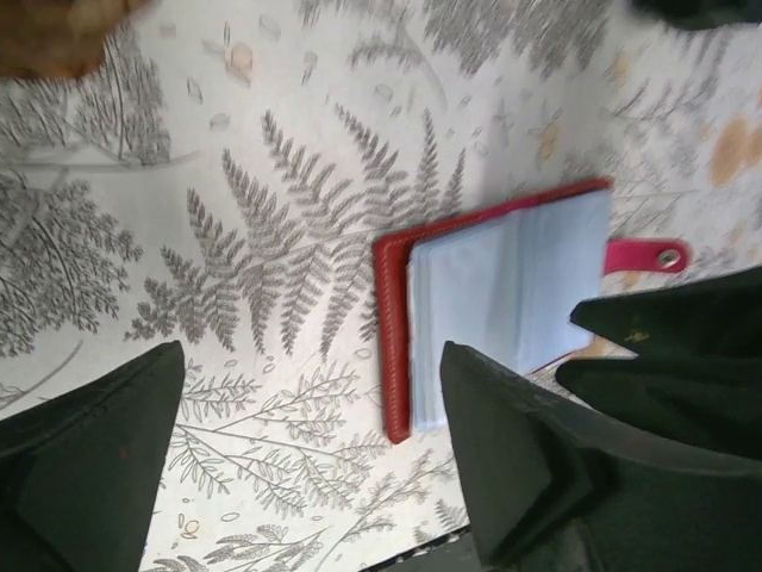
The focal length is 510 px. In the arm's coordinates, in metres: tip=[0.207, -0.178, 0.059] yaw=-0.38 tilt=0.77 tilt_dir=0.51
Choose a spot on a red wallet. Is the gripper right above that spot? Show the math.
Red wallet: pixel (632, 255)
Going straight down, the gripper lands at: (243, 306)
Error right in the picture ~ 0.251 m
Error up in the picture ~ -0.008 m, ignoring height (the point only appears above the landing spot because of the viewpoint)
Picture right, in the arm's axes = (cos(yaw), sin(yaw)) = (cos(-0.38), sin(-0.38)) = (0.929, -0.371)
Picture up, in the arm's axes = (-sin(yaw), cos(yaw)) = (0.371, 0.929)
Move = error right * picture right + error up * picture up = 0.251 * (0.929, -0.371) + (-0.008) * (0.371, 0.929) = (0.230, -0.101) m
Goal = tip + move = (0.207, -0.178) + (0.230, -0.101) = (0.437, -0.279) m
Distance to move = sqrt(0.230**2 + (-0.101)**2) = 0.251 m
Lined up (within 0.02 m)? 0.251 >= 0.02, so no
